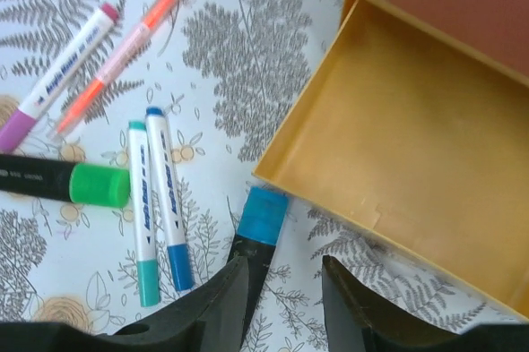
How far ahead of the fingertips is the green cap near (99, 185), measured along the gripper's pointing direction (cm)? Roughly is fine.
roughly 8 centimeters
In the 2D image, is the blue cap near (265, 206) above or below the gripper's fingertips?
above
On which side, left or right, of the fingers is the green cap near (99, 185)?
left
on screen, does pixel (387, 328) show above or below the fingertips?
below
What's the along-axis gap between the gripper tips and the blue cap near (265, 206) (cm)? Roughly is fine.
roughly 7 centimeters
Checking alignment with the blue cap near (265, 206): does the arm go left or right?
left
